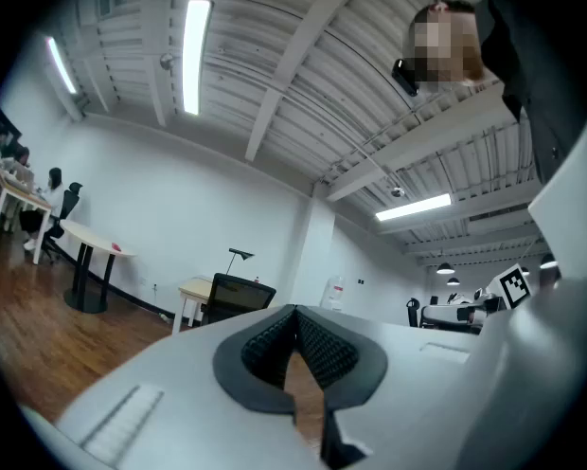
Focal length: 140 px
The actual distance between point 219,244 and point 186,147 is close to 1.80m.
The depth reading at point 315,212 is 2.55m.
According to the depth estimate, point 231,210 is 2.12m from the camera.
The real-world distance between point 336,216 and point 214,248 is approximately 2.48m.
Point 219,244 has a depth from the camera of 1.99m.
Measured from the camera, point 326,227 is 2.61m away.
